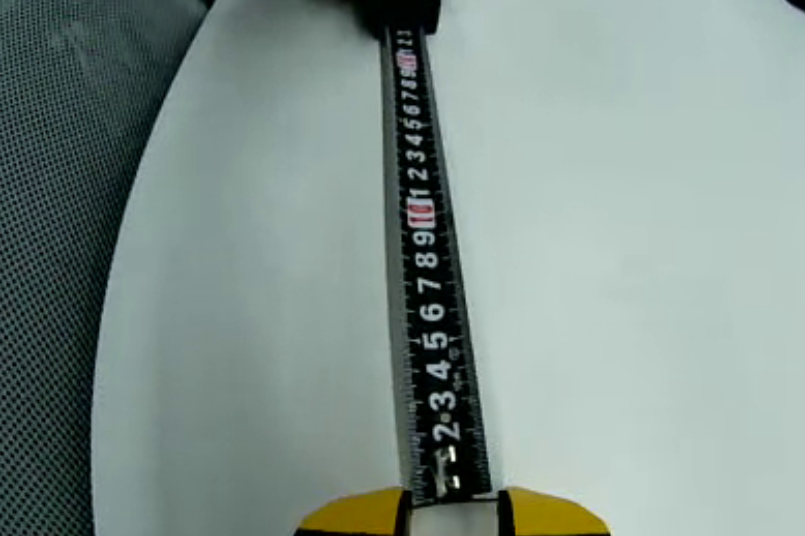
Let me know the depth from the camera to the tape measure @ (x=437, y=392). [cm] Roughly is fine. 14
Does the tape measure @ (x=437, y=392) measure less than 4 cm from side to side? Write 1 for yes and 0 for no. 1
